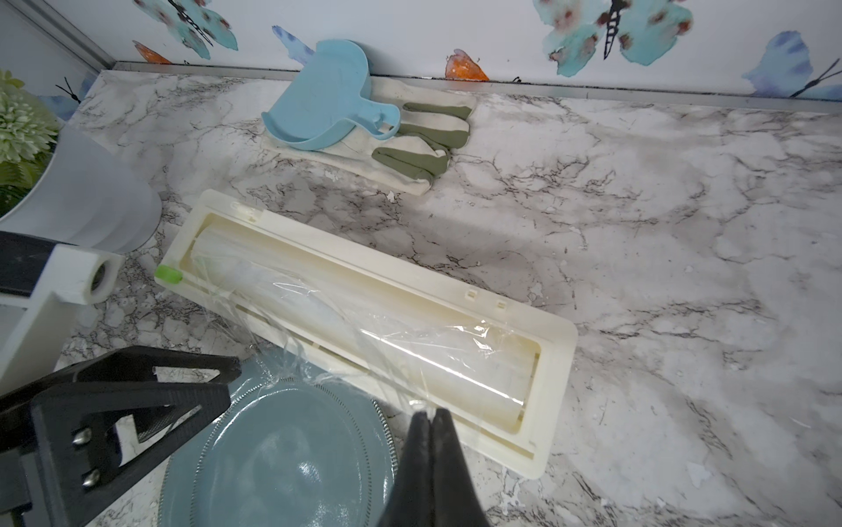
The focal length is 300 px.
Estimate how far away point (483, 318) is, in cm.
19.4
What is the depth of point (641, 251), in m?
0.270
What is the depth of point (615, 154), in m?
0.302
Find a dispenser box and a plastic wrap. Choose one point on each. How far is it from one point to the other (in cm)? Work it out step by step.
Dispenser box: pixel (558, 365), depth ≈ 18.3 cm
Plastic wrap: pixel (365, 328), depth ≈ 21.0 cm
Offset across the image ≈ 12.6 cm
Depth offset = 21.0 - 18.3 = 2.7 cm
Straight-line distance = sqrt(offset across the image^2 + depth offset^2) = sqrt(12.6^2 + 2.7^2) = 12.9 cm
